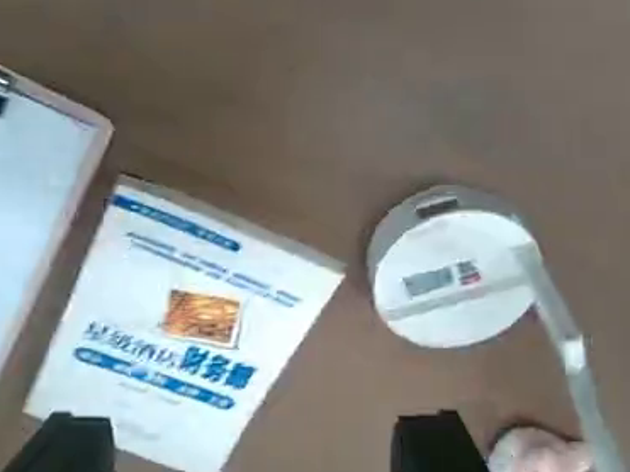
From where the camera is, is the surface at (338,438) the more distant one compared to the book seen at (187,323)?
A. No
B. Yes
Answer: B
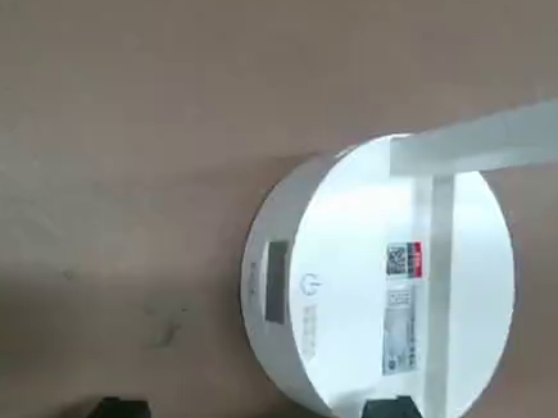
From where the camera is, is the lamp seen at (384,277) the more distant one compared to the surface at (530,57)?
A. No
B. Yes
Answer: A
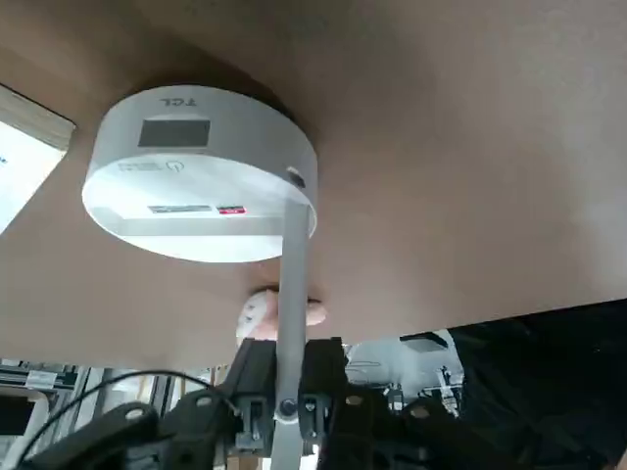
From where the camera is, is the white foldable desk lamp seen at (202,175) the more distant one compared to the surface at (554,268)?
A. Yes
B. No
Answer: B
